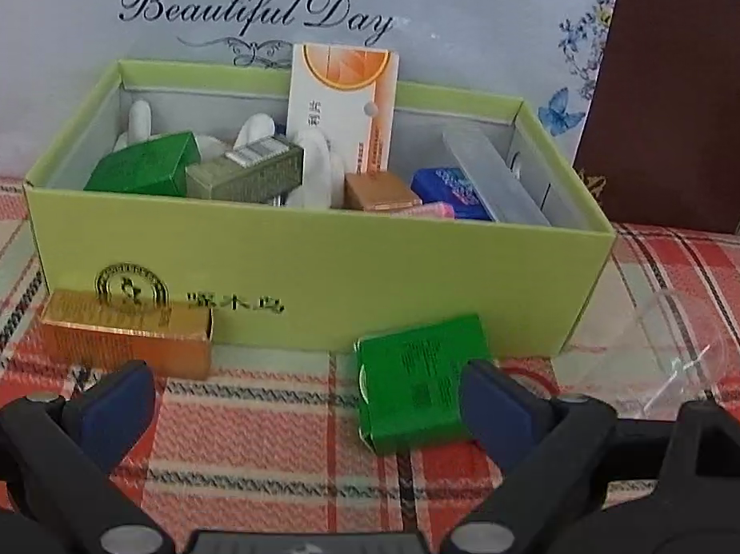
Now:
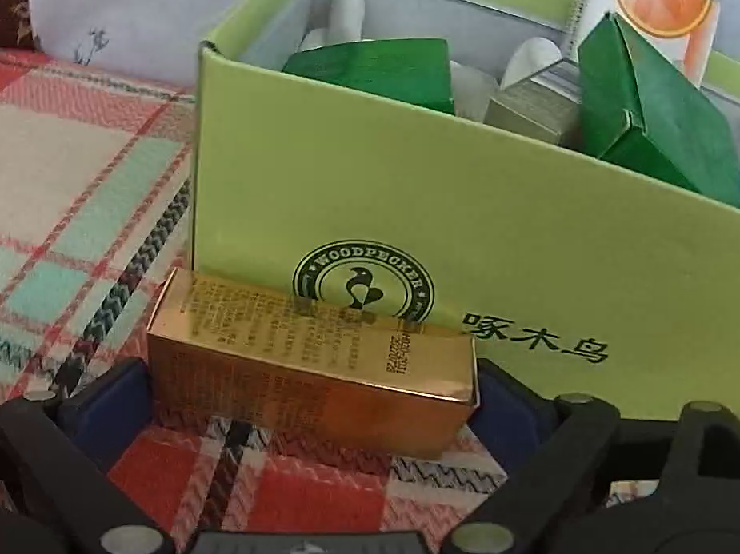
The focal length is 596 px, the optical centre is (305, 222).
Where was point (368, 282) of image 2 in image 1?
[131, 284]
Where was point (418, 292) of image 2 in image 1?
[157, 286]
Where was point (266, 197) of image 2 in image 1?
[70, 248]
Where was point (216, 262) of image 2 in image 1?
[59, 285]
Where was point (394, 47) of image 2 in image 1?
[159, 144]
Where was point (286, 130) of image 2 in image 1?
[67, 215]
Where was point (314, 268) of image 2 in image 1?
[103, 280]
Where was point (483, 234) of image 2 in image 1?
[173, 248]
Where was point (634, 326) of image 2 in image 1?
[286, 286]
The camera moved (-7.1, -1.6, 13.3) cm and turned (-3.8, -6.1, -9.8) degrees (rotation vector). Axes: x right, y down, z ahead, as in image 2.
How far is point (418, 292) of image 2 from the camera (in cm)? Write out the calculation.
In image 1: (157, 286)
Lens distortion: small
With the camera's turn undone = (157, 286) rotated by (3.8, 6.1, 9.8) degrees = (218, 225)
Parallax in x = 218 - 418 = -200 px
Pixels from centre = 218 - 305 = -87 px
Depth = (focal length * move right - pixels from centre * move ahead) / parallax = (596 * (-7.1) - (-87) * 13.3) / (-200) = (-4231.6 - (-1157.1)) / (-200) = -3074.5 / (-200) = 15.4 cm
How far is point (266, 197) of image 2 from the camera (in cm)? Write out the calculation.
In image 1: (70, 248)
Lens distortion: too large to triangulate
Estimated depth: about 13.7 cm
